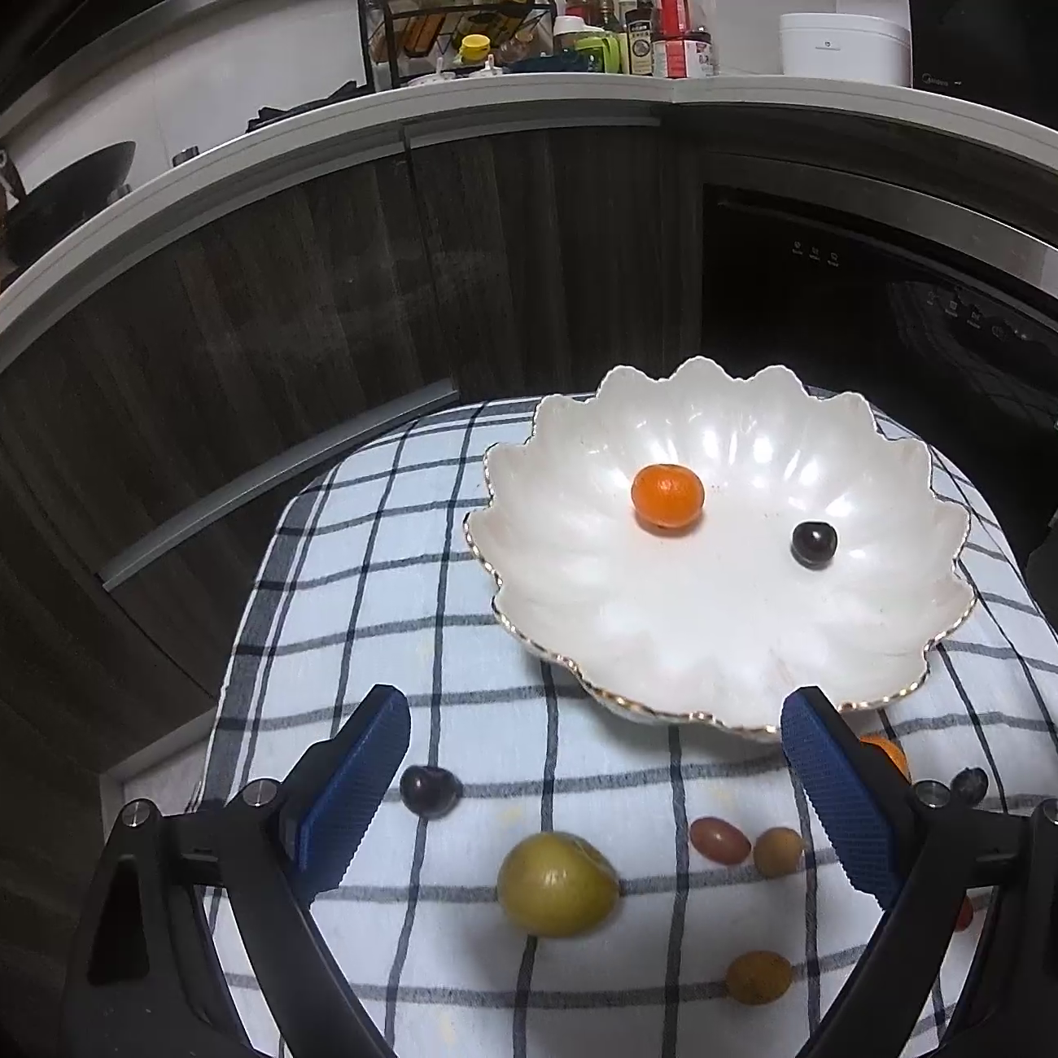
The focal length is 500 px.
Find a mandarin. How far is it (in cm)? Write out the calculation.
Pixel: (666, 495)
Edges: (631, 500), (704, 500)
Span in pixels = 704 - 631 = 73 px
True span ≈ 4.6 cm
Depth = focal length · true span / span in pixels = 500 · 4.6 / 73 = 31.5 cm
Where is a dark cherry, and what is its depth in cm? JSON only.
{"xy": [811, 542], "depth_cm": 28.5}
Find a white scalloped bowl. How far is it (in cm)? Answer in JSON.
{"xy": [600, 602], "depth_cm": 28.9}
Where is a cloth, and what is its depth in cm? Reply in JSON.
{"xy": [371, 570], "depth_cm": 32.2}
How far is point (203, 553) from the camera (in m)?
0.526
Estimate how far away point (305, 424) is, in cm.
53.3
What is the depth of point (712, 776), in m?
0.222
